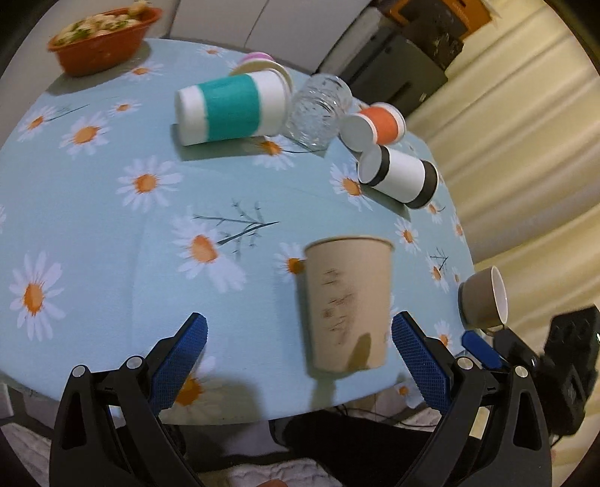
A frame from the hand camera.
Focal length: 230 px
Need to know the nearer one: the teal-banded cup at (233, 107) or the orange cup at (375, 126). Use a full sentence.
In this photo, of the teal-banded cup at (233, 107) and the orange cup at (375, 126), the one closer to the camera is the teal-banded cup.

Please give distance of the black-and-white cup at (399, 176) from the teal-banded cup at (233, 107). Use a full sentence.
The direct distance between the black-and-white cup at (399, 176) and the teal-banded cup at (233, 107) works out to 197 millimetres.

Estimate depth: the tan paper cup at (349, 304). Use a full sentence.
Relative to the camera, the tan paper cup at (349, 304) sits at a depth of 135 millimetres.

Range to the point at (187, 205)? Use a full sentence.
The camera sees the point at (187, 205) at a depth of 163 millimetres.

